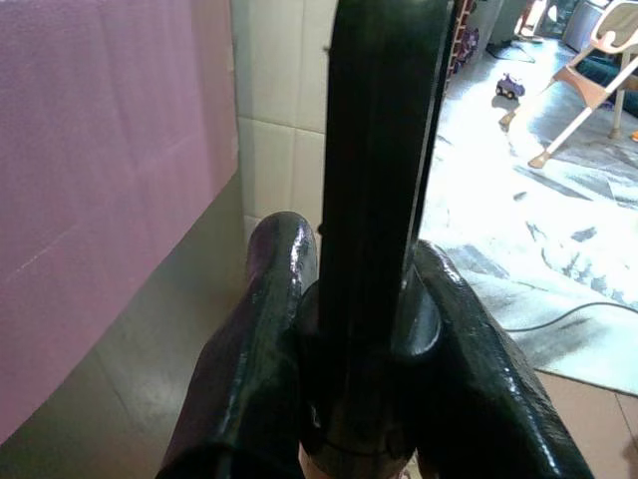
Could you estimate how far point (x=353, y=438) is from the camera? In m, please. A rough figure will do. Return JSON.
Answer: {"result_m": 0.07}
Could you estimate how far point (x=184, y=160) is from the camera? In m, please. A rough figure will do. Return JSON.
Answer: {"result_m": 0.50}
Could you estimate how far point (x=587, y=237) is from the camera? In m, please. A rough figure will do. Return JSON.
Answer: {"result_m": 1.44}
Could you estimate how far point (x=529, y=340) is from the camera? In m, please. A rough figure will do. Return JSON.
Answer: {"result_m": 1.05}
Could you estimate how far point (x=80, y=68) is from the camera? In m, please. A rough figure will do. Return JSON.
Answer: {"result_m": 0.32}
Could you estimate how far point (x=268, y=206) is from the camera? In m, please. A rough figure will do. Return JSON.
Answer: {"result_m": 0.89}
